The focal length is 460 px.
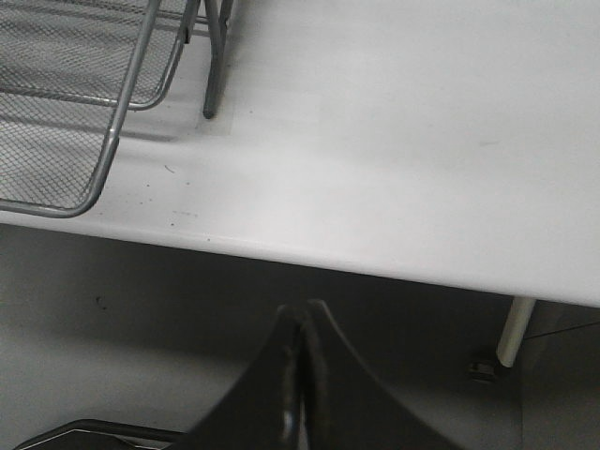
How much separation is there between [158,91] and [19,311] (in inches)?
36.80

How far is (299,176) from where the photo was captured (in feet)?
1.26

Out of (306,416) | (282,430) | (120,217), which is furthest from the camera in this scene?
(120,217)

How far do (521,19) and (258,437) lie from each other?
49.4 centimetres

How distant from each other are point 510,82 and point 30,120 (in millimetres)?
424

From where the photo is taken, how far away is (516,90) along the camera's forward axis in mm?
418

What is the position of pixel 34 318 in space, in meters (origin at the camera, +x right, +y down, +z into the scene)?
(-0.593, 0.235, 1.052)

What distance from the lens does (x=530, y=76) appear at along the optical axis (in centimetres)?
42.4

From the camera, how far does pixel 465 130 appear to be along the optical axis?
1.321 feet

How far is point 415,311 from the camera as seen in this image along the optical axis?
105.0cm

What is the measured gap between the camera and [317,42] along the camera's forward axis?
434mm

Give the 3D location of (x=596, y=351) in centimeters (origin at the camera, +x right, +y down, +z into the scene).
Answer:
(43.9, 20.1, 68.2)

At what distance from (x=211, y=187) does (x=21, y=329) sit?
90.5 cm

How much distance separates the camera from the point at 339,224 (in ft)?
1.22

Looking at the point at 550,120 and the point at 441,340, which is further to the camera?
the point at 441,340

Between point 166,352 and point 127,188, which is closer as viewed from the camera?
point 127,188

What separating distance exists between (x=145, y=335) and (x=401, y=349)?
1.870ft

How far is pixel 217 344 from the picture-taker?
3.385 feet

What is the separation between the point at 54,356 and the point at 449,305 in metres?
0.89

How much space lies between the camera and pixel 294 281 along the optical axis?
3.536 feet

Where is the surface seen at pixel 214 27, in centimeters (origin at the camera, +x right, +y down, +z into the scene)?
(-6.9, -15.5, 38.7)

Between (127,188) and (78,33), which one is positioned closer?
(127,188)

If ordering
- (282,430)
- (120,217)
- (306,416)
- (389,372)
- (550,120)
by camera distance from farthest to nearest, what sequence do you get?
(389,372) > (550,120) > (120,217) > (306,416) > (282,430)
